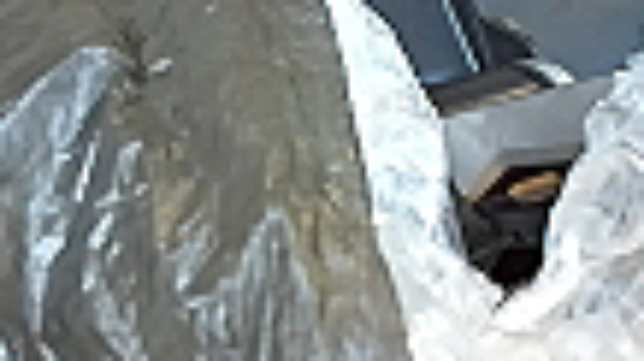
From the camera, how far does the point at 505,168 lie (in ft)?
0.814

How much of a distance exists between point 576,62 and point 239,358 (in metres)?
0.501

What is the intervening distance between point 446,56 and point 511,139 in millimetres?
275

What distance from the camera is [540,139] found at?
24.4 centimetres

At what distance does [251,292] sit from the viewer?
118 millimetres

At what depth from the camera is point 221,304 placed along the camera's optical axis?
118mm

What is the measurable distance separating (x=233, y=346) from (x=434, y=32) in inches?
17.60

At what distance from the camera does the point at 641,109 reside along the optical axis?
14.9 centimetres

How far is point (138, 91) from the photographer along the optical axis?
0.139m

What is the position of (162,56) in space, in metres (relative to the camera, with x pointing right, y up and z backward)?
(-0.043, 0.034, -0.146)

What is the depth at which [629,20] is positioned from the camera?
1.778 ft

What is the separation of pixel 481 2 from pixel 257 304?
17.84 inches

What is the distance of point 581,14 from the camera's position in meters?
0.524

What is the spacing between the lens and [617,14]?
0.538 meters

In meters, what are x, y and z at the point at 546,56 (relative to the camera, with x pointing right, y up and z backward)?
(0.211, 0.117, -0.506)

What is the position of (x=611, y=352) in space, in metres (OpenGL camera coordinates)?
(0.078, -0.046, -0.143)
